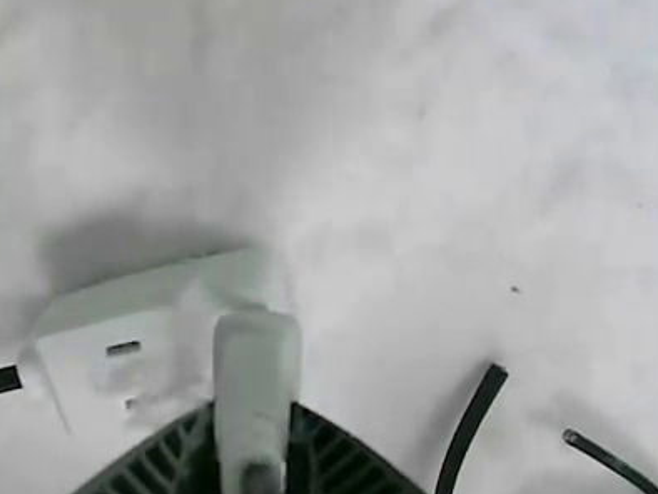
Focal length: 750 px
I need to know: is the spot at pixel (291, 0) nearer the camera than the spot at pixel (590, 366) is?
Yes.

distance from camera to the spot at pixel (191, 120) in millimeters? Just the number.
147

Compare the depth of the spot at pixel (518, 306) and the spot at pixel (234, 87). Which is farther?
spot at pixel (518, 306)

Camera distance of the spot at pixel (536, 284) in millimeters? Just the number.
167

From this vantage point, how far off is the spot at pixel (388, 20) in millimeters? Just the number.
144

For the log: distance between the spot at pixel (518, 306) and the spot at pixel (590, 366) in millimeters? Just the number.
24

